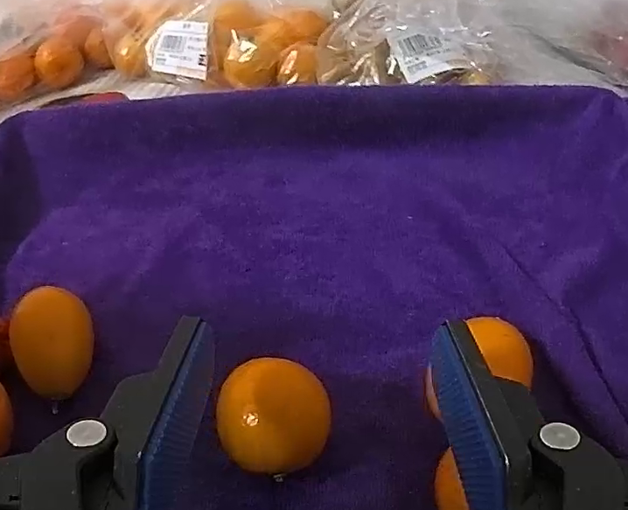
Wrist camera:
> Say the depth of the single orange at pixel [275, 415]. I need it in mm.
137
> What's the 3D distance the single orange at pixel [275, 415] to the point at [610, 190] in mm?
169
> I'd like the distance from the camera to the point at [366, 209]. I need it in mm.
231
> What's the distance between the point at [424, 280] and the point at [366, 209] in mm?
47
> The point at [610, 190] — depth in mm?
207
